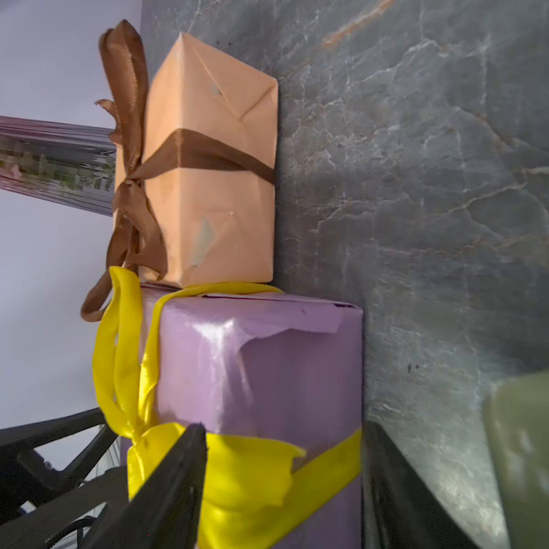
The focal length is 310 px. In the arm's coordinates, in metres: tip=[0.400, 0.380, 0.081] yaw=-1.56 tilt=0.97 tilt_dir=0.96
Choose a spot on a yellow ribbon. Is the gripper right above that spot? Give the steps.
Yellow ribbon: pixel (264, 510)
Where the gripper would land: (394, 395)
Offset right in the image: about -0.005 m
Offset up in the image: about -0.020 m
Image right, in the arm's axes = (cos(yaw), sin(yaw)) = (cos(-1.56), sin(-1.56)) = (0.011, -1.000)
Image up, in the arm's axes = (-sin(yaw), cos(yaw)) = (1.000, 0.011)
Move = offset right * image right + offset up * image up = -0.005 * (0.011, -1.000) + (-0.020) * (1.000, 0.011) = (-0.020, 0.005) m
New position = tip + move = (0.400, 0.380) + (-0.020, 0.005) = (0.380, 0.385) m
Distance to move = sqrt((-0.020)^2 + 0.005^2) = 0.021 m
Lined up (within 0.02 m)? 0.021 >= 0.02, so no
